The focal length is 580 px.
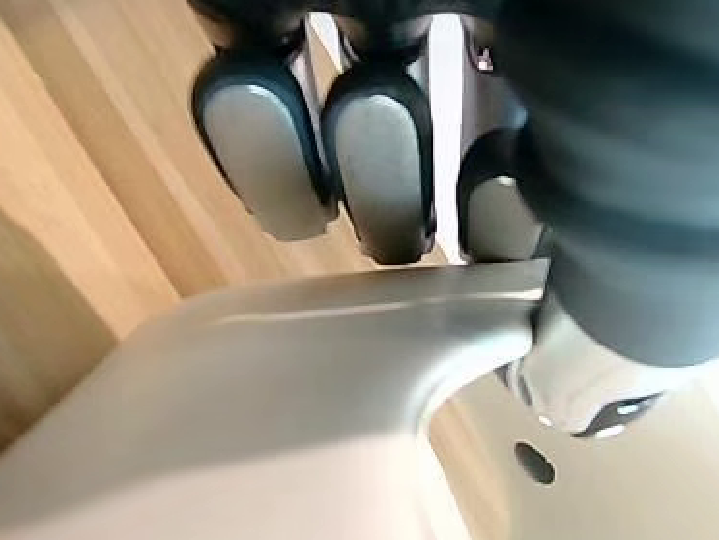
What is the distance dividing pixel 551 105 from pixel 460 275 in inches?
1.84

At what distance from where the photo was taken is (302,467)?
8.3 centimetres

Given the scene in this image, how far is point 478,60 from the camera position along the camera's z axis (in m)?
0.086

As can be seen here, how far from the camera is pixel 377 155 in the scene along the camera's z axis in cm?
9.4

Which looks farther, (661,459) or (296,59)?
(661,459)

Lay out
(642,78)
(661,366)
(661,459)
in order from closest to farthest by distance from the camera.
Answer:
1. (642,78)
2. (661,366)
3. (661,459)

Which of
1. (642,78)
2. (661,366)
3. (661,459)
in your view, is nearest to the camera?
(642,78)

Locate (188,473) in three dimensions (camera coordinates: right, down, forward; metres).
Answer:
(-0.024, 0.029, 0.084)

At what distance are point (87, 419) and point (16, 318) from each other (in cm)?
1.7

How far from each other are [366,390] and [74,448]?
0.133 feet

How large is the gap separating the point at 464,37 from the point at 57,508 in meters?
0.084

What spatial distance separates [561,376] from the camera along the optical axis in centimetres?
8.3

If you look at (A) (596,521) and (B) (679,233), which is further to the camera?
(A) (596,521)

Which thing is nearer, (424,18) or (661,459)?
(424,18)

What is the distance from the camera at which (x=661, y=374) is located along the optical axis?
0.073 meters

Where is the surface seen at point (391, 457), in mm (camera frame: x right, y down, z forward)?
(5, 27, 83)

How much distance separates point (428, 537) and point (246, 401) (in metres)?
0.034

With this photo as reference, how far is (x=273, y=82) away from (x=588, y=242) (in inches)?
1.89

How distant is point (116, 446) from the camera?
0.280 feet

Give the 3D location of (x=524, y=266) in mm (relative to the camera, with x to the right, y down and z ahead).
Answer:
(28, -1, 97)

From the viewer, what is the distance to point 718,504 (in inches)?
4.10

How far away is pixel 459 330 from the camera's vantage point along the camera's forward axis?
9.0 cm

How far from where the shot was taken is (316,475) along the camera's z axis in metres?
0.083
